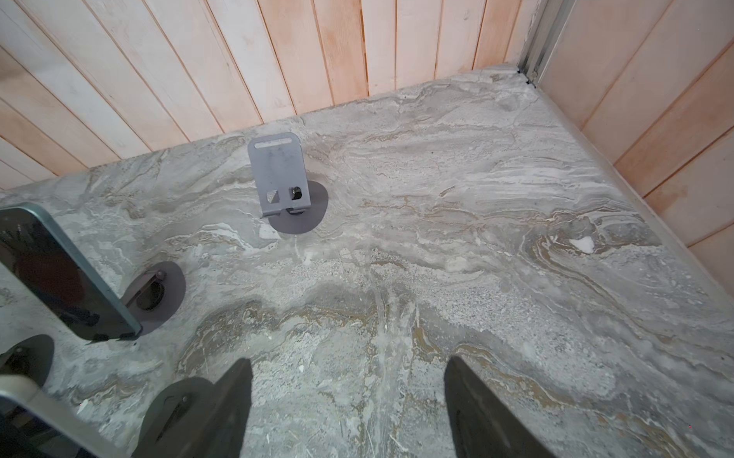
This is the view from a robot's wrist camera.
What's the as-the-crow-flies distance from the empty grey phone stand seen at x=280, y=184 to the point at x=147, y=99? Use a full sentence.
Measured in 3D, the distance from the empty grey phone stand seen at x=280, y=184 to the point at x=147, y=99 is 313 millimetres.
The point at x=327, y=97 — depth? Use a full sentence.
The point at x=327, y=97 sits 441 millimetres from the camera.
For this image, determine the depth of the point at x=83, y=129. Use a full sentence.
The point at x=83, y=129 appears at a camera distance of 411 millimetres.
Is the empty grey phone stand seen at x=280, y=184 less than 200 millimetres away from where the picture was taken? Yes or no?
No.
